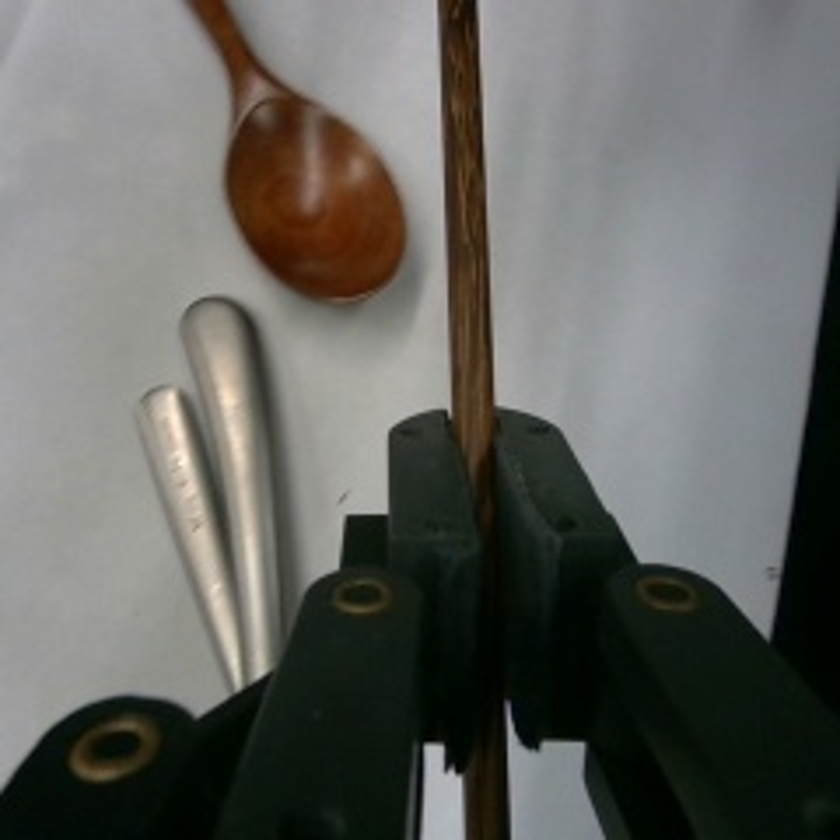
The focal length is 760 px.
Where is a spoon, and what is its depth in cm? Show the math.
Pixel: (316, 201)
Edges: (228, 187), (326, 114)
Size in the image = sqrt((326 - 228)**2 + (187 - 114)**2) = 122 px
Physical size ~ 3.2 cm
Distance from the camera = focal length * physical size / size in the image = 760 * 3.2 / 122 = 19.9 cm
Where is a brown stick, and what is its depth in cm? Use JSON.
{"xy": [470, 320], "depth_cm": 11.0}
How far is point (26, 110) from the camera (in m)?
0.216
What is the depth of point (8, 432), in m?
0.191
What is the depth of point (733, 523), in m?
0.181
